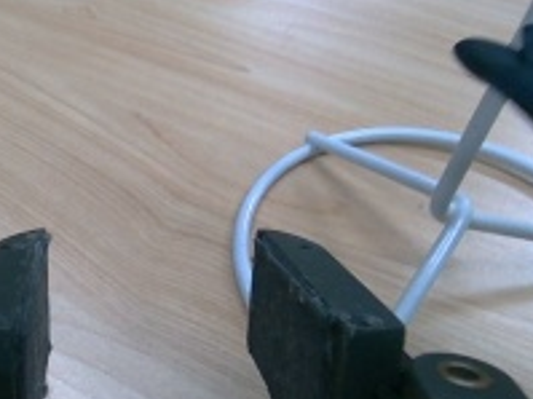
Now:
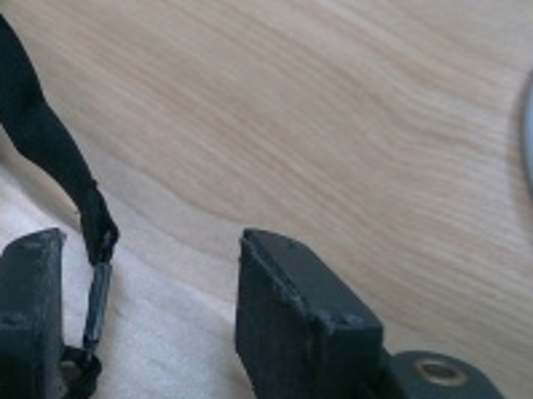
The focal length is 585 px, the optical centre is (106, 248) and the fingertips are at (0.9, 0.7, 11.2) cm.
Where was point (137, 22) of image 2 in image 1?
[0, 161]
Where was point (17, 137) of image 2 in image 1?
out of view
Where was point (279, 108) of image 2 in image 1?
[84, 217]
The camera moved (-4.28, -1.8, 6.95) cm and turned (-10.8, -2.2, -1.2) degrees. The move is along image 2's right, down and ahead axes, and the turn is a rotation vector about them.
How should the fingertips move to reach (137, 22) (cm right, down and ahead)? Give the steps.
In image 1: (0, 161)
Lens distortion: small
With the camera's turn undone = (0, 161) rotated by (10.8, 2.2, 1.2) degrees = (22, 42)
Parallax in x = 22 - 137 = -115 px
Pixels from centre = 22 - 106 = -84 px
Depth = (focal length × move right - pixels from centre × move ahead) / parallax = (585 × (-4.28) - (-84) × 6.95) / (-115) = (-2503.8 - (-583.8)) / (-115) = -1920 / (-115) = 16.7 cm
Right of the camera = (x - centre x) × depth / focal length = (137 - 106) × 16.7 / 585 = 0.9 cm
Down from the camera = (y - centre y) × depth / focal length = (22 - 248) × 16.7 / 585 = -6.5 cm
Offset = (right, down, depth) - fingertips = (0.9, -6.5, 16.7) - (0.9, 0.7, 11.2) = (0.0, -7.2, 5.5) cm
Between the fingers? no
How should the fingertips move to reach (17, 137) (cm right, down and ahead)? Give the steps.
In image 1: out of view, so can't triangulate
Depth by eye ≈ 13.3 cm
Right of the camera = (x - centre x) × depth / focal length = (17 - 106) × 13.3 / 585 = -2.0 cm
Down from the camera = (y - centre y) × depth / focal length = (137 - 248) × 13.3 / 585 = -2.5 cm
Offset = (right, down, depth) - fingertips = (-2.0, -2.5, 13.3) - (0.9, 0.7, 11.2) = (-2.9, -3.2, 2.1) cm
Between the fingers? no
